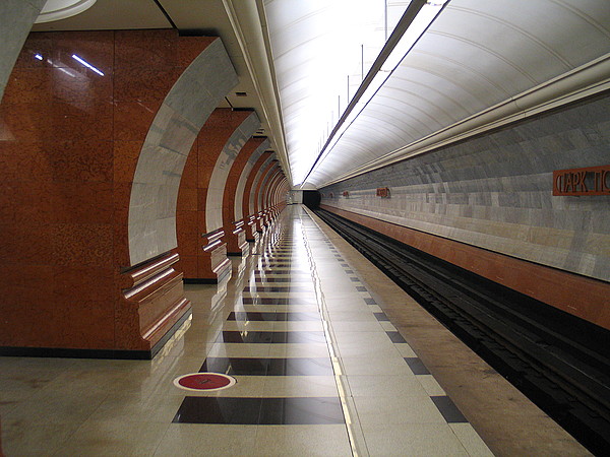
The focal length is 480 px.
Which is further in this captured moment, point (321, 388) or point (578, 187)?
point (578, 187)

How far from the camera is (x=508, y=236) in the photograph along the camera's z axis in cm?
864

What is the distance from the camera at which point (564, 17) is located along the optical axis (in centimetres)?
496

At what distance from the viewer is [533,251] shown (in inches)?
304

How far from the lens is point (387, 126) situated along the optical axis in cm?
1276

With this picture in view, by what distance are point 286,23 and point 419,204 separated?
10498 mm

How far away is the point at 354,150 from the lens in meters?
18.8

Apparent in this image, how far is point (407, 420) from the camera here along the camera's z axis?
3.10 meters

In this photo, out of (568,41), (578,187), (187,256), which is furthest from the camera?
(187,256)

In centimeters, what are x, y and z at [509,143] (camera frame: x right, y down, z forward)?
(332, -138, 781)

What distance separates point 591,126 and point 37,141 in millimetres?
5992

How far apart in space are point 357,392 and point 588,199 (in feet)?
14.9

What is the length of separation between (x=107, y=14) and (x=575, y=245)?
20.5 ft

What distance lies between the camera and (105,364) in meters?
4.17

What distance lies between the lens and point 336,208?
44.5 m

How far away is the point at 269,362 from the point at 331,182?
32893 mm

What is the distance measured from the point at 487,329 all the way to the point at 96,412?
5.33 m

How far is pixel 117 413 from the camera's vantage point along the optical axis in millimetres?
3162

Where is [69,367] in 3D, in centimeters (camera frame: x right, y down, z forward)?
(-197, 116, 403)

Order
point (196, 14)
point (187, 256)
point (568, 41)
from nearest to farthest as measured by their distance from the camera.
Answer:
1. point (196, 14)
2. point (568, 41)
3. point (187, 256)

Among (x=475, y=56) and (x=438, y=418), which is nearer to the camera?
(x=438, y=418)

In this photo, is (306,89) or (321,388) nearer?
(321,388)

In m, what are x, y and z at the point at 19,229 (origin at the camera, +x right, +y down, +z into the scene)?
(-2.54, 0.00, 4.29)
